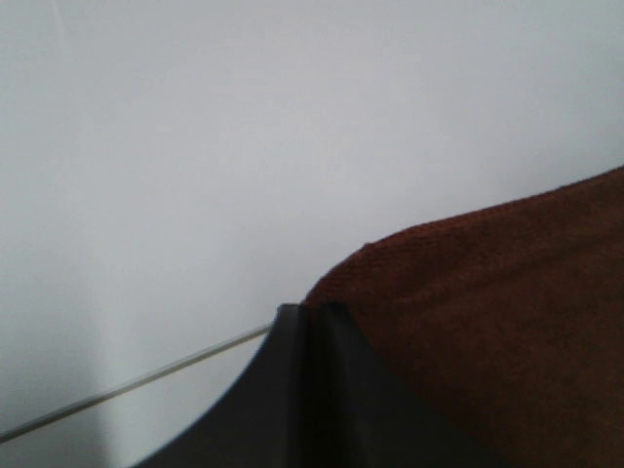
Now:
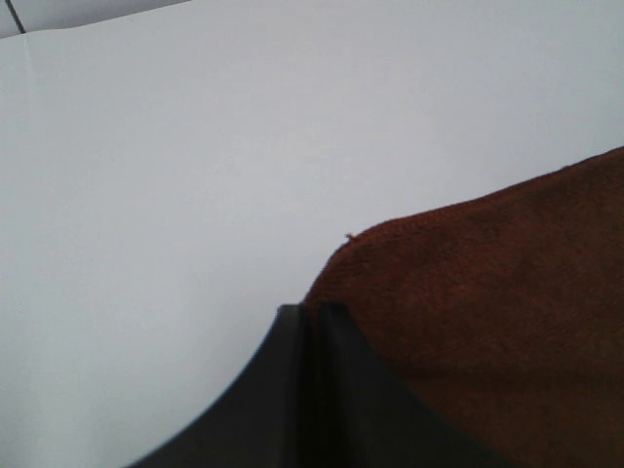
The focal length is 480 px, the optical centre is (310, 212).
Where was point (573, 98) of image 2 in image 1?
[548, 62]
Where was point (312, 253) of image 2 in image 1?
[311, 193]
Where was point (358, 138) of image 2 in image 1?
[355, 93]
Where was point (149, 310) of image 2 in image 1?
[181, 234]
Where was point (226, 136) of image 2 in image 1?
[239, 85]
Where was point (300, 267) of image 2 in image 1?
[301, 204]
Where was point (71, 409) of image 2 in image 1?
[127, 304]
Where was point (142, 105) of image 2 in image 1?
[163, 52]
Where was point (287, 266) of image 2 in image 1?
[290, 203]
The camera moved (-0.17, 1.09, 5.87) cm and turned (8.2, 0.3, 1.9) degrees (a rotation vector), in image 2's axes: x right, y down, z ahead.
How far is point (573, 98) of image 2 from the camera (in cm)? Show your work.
In image 1: (548, 62)
Lens distortion: small
Without the rotation = (548, 62) rotated by (-8.2, -0.3, -1.9) degrees = (533, 128)
Shift in x = 533 - 573 = -40 px
Pixels from centre = 533 - 310 = 223 px
Depth = (focal length × move right - pixels from centre × move ahead) / shift = (480 × (-0.17) - 223 × 5.87) / (-40) = (-81.6 - 1309.01) / (-40) = -1390.61 / (-40) = 34.8 cm
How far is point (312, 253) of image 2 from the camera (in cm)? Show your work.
In image 1: (311, 193)
Lens distortion: small
Without the rotation = (311, 193) rotated by (-8.2, -0.3, -1.9) degrees = (309, 262)
Shift in y = 262 - 253 = 9 px, too small to triangulate
Estimated depth ≈ 26.3 cm
